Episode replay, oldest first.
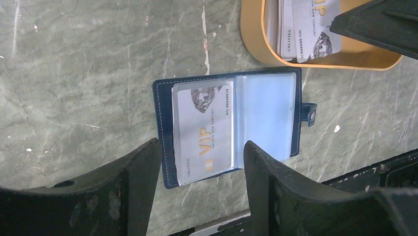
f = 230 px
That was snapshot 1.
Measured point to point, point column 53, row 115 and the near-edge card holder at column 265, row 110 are 18 centimeters apart.
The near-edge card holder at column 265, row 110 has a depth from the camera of 23 centimeters.
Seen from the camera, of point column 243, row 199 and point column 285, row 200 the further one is point column 243, row 199.
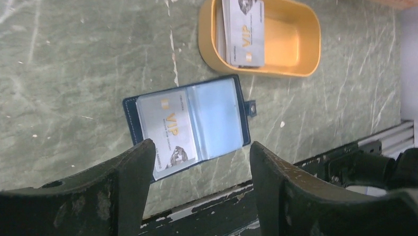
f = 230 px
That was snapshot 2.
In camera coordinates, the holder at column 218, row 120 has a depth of 30 centimeters.
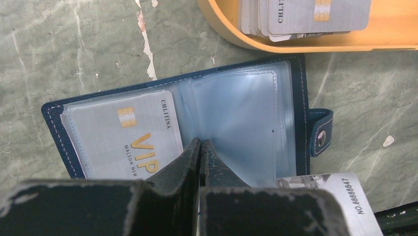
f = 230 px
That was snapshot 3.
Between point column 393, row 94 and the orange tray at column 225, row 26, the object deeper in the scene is point column 393, row 94.
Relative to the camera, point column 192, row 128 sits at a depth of 14 centimeters.
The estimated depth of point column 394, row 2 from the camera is 14 centimeters.
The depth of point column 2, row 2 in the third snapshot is 11 centimeters.
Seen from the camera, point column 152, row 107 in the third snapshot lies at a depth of 14 centimeters.
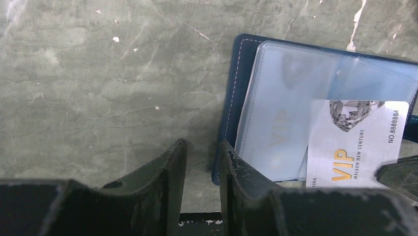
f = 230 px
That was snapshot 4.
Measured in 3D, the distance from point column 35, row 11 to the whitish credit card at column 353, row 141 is 20 centimeters.
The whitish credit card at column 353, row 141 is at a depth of 15 centimeters.
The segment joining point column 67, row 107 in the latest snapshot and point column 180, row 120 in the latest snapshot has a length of 6 centimeters.
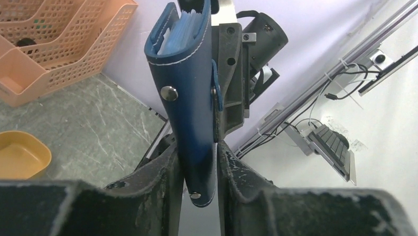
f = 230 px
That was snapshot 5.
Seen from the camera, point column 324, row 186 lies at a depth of 116 centimeters.
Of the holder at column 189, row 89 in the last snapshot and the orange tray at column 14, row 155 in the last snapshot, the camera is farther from the orange tray.
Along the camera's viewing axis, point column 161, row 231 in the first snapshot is 23 centimeters out.
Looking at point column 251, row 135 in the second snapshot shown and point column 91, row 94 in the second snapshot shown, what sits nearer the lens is point column 91, row 94 in the second snapshot shown.
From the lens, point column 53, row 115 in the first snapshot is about 17 centimeters away.
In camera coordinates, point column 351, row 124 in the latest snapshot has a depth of 101 centimeters.
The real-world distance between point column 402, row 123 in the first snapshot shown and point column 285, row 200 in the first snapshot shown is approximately 39 centimeters.
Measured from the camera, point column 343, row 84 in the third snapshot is 16 centimeters away.
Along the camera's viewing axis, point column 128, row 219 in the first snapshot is 9 centimeters out.
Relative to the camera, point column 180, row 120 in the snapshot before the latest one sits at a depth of 15 centimeters.
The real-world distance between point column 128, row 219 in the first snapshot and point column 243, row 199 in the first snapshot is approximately 19 centimeters.
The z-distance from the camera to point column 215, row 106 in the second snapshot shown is 29 centimeters.
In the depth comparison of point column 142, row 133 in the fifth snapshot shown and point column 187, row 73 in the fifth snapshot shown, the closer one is point column 187, row 73 in the fifth snapshot shown.
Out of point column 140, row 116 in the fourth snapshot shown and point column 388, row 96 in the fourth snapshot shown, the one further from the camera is point column 388, row 96 in the fourth snapshot shown.
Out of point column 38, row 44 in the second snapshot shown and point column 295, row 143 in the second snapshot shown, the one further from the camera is point column 295, row 143 in the second snapshot shown.
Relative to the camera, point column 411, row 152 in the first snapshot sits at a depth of 37 centimeters.
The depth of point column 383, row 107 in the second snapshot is 53 centimeters.
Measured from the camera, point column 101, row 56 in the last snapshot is 71 centimeters away.
